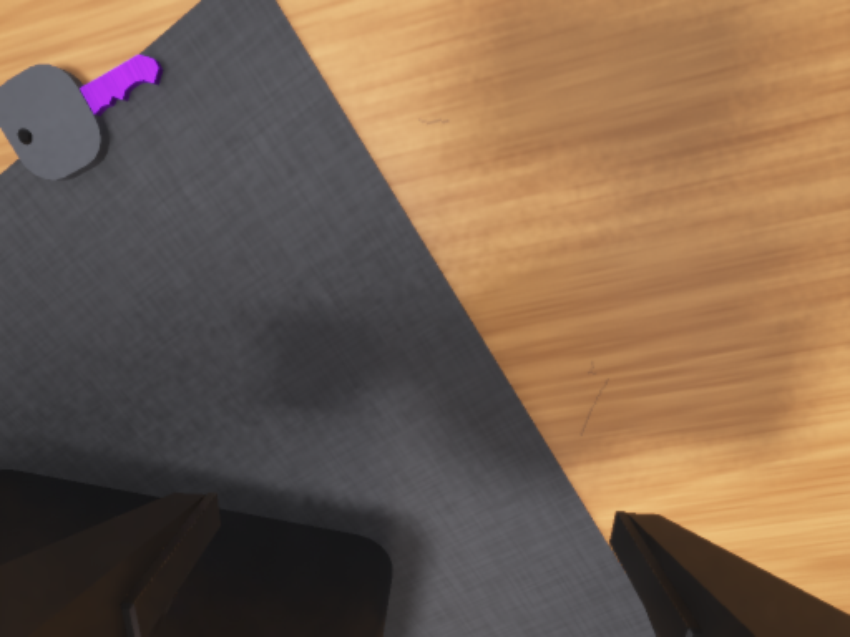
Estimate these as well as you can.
Q: Is the key higher or lower than the gripper's aim point in the wrist camera, and by what distance?
A: 0.089 meters up
Q: Lateral shift needed to align the end effector with the key?
A: 0.089 meters left
Q: Are my finger tips less than 0.2 meters off from the spot at pixel <241, 486>?
A: yep
